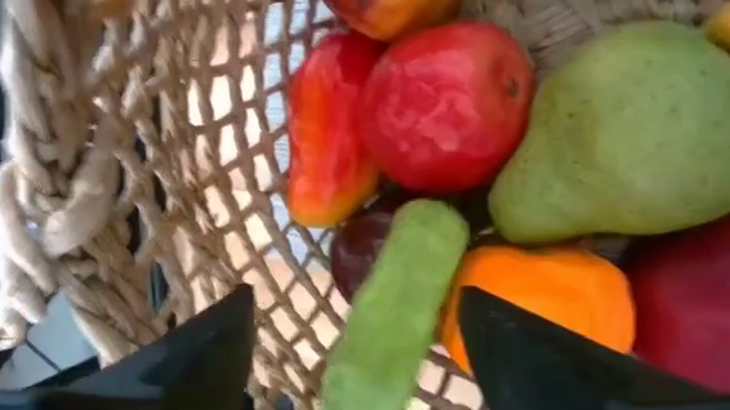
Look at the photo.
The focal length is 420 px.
If you counted objects on each side of the photo's vertical midline, which side's count, left or right, would include the green pear?
A: left B: right
Answer: B
If someone meant to list the green pear and the red apple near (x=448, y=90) from left to right but mistakenly went right to left, which would they name first, the green pear or the red apple?
A: the red apple B: the green pear
Answer: B
In OpenGL-style texture coordinates with v = 0 at the bottom of the image, which has the greater v, the red apple or the green pear?
A: the green pear B: the red apple
Answer: B
